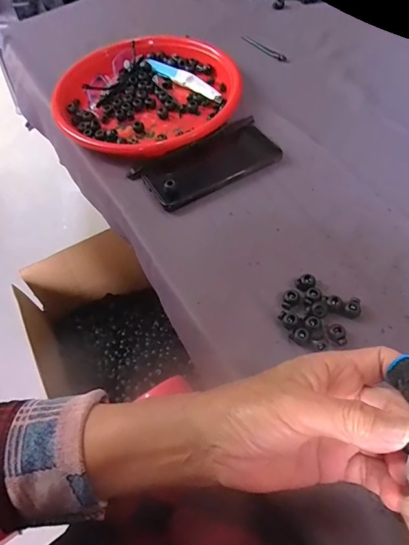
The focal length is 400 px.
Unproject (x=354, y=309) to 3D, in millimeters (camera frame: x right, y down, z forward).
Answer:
(139, 35, 375)

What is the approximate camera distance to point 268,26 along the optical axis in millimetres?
688

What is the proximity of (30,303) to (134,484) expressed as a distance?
59.4 centimetres

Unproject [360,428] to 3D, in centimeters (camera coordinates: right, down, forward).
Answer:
(7.6, 7.6, 19.7)

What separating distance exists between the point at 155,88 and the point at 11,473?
1.705ft

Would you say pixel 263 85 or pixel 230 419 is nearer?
pixel 230 419

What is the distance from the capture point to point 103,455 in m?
0.25

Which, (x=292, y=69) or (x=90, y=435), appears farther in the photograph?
(x=292, y=69)

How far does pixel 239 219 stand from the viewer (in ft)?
1.51

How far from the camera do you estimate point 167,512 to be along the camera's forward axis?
0.32 metres

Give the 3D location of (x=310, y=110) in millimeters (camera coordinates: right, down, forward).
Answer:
(149, -228, 566)

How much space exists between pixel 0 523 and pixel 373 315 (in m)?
0.34

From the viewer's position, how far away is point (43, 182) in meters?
1.54

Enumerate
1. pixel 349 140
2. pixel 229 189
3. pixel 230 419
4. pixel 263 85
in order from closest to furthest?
pixel 230 419, pixel 229 189, pixel 349 140, pixel 263 85

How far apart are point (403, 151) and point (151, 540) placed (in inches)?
20.18

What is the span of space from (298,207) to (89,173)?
28.2 cm

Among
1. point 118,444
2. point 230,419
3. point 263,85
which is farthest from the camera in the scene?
point 263,85

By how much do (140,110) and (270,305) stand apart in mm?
352

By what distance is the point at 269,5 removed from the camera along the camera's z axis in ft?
2.39

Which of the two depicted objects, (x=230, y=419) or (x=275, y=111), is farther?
(x=275, y=111)

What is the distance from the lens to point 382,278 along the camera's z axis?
400mm

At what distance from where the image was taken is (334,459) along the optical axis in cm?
23.5

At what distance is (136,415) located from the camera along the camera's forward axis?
258 mm
